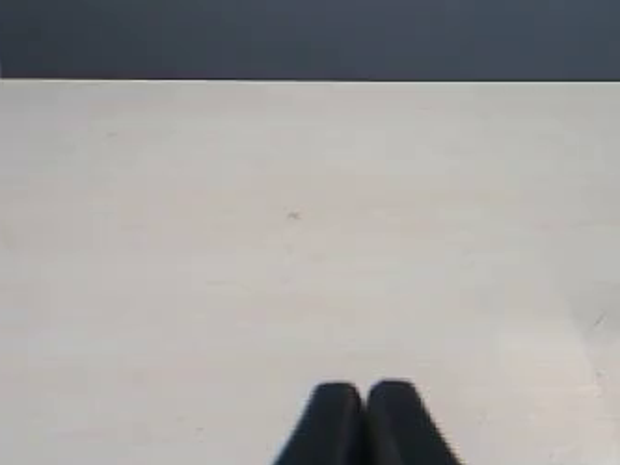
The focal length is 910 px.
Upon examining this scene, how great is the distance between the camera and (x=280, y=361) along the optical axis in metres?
0.427

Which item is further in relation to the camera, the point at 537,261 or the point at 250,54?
the point at 250,54

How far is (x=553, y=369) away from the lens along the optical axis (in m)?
0.420

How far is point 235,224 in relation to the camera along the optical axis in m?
0.530

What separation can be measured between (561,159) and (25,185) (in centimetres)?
34.1

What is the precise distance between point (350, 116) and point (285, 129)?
5.0cm

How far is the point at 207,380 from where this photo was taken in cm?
41.7

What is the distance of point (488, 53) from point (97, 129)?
50.2cm

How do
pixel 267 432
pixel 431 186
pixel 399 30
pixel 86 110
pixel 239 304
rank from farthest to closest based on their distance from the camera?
pixel 399 30, pixel 86 110, pixel 431 186, pixel 239 304, pixel 267 432

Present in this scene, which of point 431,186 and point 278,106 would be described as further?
point 278,106

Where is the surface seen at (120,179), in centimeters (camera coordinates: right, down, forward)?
(-11.8, -3.3, 57.4)

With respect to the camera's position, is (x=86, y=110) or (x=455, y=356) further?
(x=86, y=110)

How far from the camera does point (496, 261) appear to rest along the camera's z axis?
1.625 ft

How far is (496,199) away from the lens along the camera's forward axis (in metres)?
0.550

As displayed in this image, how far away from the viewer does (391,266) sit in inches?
19.37

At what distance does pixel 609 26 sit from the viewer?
3.155ft

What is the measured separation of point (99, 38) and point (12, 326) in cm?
61.1

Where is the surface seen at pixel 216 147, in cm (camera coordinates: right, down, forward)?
(-6.2, -5.6, 60.9)

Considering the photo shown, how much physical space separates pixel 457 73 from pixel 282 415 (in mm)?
675

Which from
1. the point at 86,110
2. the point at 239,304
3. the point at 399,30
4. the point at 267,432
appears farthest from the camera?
the point at 399,30

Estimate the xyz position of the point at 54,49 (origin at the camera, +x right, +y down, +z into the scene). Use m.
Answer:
(-0.277, -0.200, 1.011)

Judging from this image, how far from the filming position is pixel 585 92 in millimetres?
683

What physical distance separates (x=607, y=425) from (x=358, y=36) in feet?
2.180
